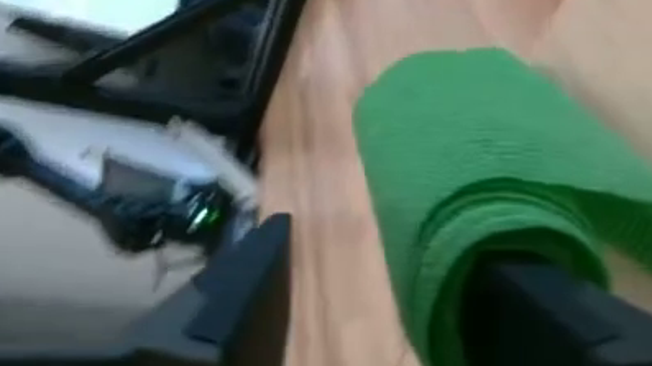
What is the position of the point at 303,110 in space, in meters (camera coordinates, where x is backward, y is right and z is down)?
(-0.406, -0.018, -0.056)

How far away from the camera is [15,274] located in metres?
3.136

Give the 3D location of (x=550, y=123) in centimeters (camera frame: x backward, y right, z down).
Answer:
(-10.6, 4.5, -1.2)

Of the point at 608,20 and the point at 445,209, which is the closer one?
the point at 445,209

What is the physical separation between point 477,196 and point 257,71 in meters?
0.548

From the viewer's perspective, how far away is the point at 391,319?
0.230 metres

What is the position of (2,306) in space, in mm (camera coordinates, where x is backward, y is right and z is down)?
(-3304, -2010, 763)

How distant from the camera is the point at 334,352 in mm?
285

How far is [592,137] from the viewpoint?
10.6 cm

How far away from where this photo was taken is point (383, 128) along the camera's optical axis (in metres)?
0.122

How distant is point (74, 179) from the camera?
2.593 feet

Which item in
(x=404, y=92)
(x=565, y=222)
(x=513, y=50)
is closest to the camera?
(x=565, y=222)

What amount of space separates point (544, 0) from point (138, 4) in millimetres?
2791

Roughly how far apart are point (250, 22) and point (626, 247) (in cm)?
55.9

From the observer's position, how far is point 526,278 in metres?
0.076

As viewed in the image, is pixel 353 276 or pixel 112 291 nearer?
pixel 353 276

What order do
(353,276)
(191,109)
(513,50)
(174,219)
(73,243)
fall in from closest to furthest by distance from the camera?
(513,50), (353,276), (191,109), (174,219), (73,243)

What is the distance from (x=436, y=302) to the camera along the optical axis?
0.281 ft

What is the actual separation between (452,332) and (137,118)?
601mm

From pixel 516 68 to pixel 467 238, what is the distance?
67mm

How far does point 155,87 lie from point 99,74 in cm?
7.1

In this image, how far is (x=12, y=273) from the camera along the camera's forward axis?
3.122 m

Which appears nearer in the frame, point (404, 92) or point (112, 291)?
point (404, 92)
